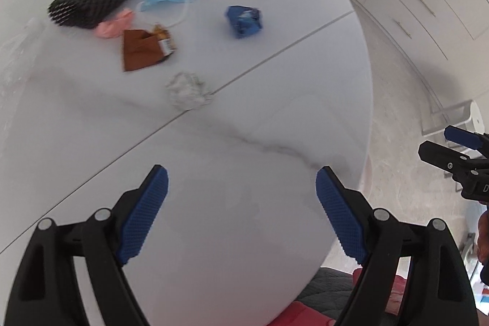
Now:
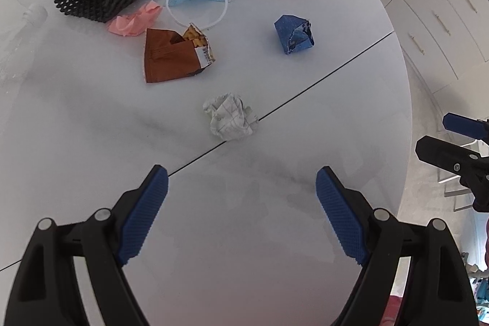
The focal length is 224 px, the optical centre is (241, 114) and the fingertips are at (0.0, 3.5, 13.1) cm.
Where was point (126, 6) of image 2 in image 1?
[107, 14]
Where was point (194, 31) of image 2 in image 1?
[159, 28]
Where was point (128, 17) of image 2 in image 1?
[109, 23]
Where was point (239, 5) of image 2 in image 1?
[201, 2]
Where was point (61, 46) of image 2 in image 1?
[57, 50]
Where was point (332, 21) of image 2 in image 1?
[285, 7]
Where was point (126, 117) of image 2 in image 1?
[109, 101]
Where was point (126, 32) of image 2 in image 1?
[107, 34]
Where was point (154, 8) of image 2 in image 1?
[128, 14]
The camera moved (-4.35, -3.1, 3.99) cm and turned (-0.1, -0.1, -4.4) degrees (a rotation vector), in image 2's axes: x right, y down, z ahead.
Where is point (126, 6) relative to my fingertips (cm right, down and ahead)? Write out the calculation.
In image 1: (107, 14)
Lens distortion: too large to triangulate
Estimated depth ≈ 19.6 cm
Right of the camera ≈ -12.4 cm
Down from the camera ≈ -11.6 cm
Offset = (right, down, depth) - fingertips = (-12.4, -11.6, 19.6) - (0.0, 3.5, 13.1) = (-12.4, -15.1, 6.5) cm
Between the fingers? no
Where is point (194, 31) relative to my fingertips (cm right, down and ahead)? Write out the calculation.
In image 1: (159, 28)
Lens distortion: too large to triangulate
Estimated depth ≈ 19.8 cm
Right of the camera ≈ -4.5 cm
Down from the camera ≈ -7.9 cm
Offset = (right, down, depth) - fingertips = (-4.5, -7.9, 19.8) - (0.0, 3.5, 13.1) = (-4.5, -11.4, 6.7) cm
Between the fingers? no
